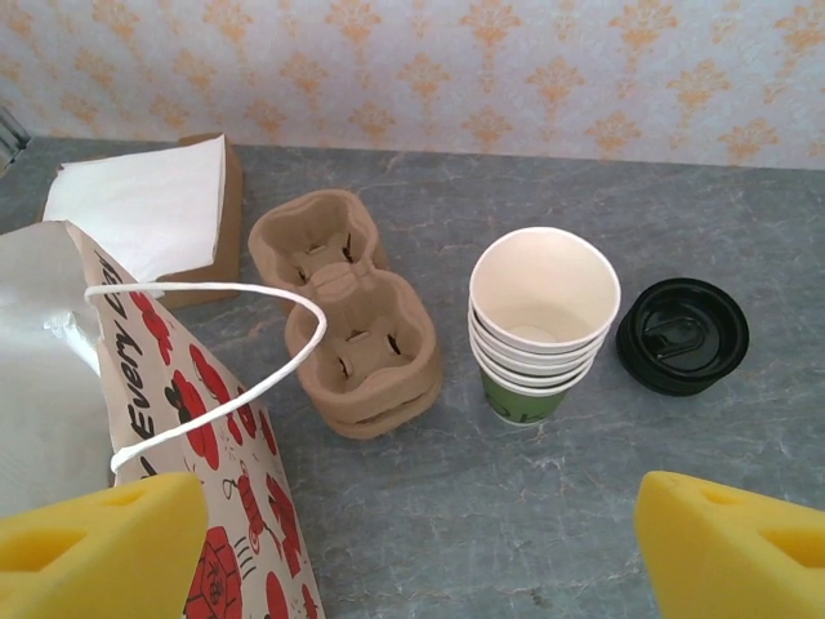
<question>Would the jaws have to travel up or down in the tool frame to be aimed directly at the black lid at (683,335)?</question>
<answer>Down</answer>
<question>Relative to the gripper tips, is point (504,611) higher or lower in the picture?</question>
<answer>Lower</answer>
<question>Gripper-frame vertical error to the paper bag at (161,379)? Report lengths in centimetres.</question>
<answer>6.7 cm down</answer>
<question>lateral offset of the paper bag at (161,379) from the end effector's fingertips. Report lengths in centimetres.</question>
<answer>12.5 cm left</answer>
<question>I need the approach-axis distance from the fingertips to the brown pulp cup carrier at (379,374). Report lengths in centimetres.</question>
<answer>Approximately 23.2 cm</answer>
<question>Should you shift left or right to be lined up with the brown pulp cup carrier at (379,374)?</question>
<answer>Left</answer>
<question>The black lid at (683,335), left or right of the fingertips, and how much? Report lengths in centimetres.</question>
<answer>22.2 cm right</answer>
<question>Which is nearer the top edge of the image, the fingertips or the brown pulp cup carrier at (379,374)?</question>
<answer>The brown pulp cup carrier at (379,374)</answer>
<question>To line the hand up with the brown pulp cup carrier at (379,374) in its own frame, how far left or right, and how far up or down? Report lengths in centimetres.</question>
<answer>2.8 cm left, 12.8 cm down</answer>
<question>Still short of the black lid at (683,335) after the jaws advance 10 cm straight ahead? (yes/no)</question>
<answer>Yes</answer>
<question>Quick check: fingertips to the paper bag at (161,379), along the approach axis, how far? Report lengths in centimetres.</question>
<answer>Approximately 13.5 cm</answer>
